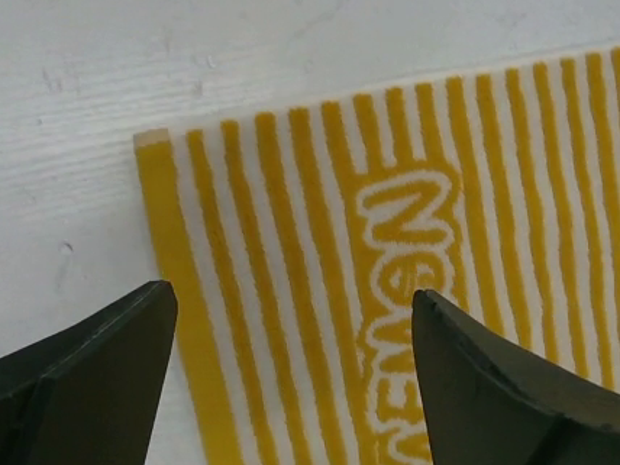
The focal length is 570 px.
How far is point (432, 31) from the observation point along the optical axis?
27.3 centimetres

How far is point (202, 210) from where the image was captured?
259 mm

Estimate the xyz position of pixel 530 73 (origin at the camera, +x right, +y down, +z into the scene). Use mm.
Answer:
(112, -80, 286)

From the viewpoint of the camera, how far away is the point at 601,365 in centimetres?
31.5

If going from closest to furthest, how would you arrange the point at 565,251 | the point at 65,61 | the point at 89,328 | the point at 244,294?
the point at 89,328 → the point at 65,61 → the point at 244,294 → the point at 565,251

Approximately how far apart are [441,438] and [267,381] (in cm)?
16.6

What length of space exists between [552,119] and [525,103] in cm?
1.8

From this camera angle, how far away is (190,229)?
0.259 m

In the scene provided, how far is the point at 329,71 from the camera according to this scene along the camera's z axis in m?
0.264

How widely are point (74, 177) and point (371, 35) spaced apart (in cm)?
14.9

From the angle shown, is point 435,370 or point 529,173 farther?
point 529,173

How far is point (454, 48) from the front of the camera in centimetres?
27.6

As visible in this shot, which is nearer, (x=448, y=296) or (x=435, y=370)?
(x=435, y=370)

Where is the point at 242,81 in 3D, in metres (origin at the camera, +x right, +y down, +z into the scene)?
(-0.030, -0.068, 0.256)

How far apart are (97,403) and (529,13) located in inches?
10.77

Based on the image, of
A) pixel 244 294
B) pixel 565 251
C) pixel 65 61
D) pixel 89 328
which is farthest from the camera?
pixel 565 251

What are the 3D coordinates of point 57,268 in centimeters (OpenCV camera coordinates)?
(-11.1, 1.6, 24.8)

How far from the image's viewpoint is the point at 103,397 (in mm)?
101

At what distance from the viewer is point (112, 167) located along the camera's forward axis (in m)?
0.248

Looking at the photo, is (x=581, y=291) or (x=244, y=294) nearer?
(x=244, y=294)

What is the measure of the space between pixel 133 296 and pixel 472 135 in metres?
0.203

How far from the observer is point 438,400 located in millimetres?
118

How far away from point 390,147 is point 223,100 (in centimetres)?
8.1
